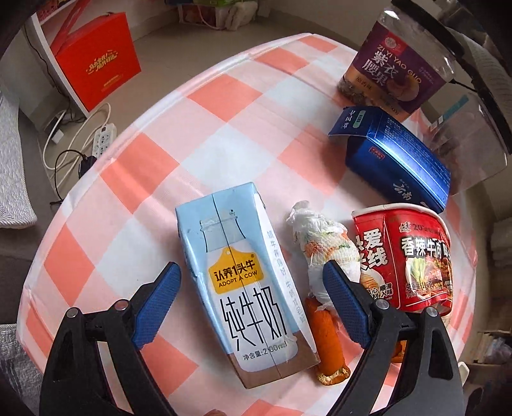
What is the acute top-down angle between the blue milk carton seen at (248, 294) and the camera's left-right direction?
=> 70°
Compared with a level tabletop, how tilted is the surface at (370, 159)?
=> 85°
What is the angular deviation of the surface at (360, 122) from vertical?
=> 46°
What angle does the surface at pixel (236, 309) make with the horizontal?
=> 7°
